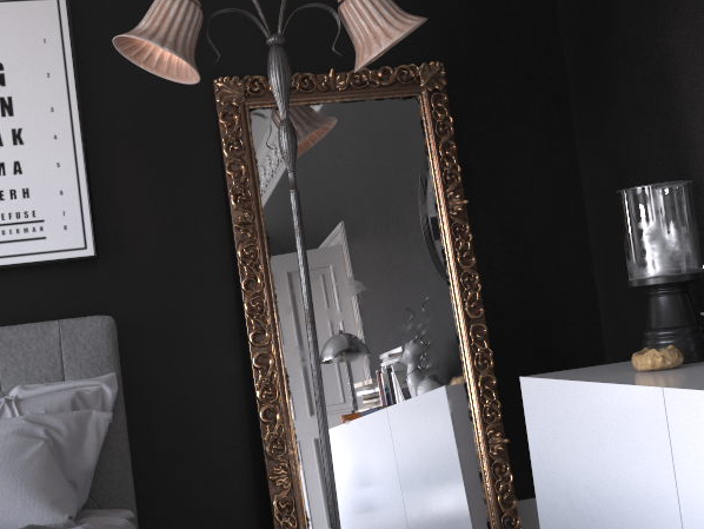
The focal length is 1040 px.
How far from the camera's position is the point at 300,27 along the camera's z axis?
4.31m

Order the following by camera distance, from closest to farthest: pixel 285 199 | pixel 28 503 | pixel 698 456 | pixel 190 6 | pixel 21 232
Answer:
pixel 698 456
pixel 28 503
pixel 190 6
pixel 21 232
pixel 285 199

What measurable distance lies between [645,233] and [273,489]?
5.42ft

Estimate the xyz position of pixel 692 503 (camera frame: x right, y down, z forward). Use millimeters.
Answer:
(928, 653, 2933)

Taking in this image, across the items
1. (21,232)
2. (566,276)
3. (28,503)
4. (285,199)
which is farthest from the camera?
(566,276)

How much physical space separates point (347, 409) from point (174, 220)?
39.8 inches

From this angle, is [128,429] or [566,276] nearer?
[128,429]

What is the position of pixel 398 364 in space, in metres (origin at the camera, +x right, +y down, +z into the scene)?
(0.18, 0.40, 4.19)

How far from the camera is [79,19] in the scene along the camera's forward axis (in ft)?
13.3

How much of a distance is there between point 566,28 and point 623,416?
202 centimetres

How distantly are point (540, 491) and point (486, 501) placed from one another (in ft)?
1.32

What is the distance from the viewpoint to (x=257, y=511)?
4.12m

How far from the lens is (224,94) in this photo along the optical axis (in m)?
4.14

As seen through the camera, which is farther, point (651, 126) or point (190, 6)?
point (651, 126)

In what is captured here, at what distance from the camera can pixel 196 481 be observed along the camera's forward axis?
406 cm

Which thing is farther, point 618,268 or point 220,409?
point 618,268

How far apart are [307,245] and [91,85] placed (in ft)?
3.50

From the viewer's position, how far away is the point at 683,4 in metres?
3.80

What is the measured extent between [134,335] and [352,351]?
86cm

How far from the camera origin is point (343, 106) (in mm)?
4303

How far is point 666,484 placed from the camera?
120 inches

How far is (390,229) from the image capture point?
4272mm

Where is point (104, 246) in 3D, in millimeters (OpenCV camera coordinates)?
(-970, -69, 4029)
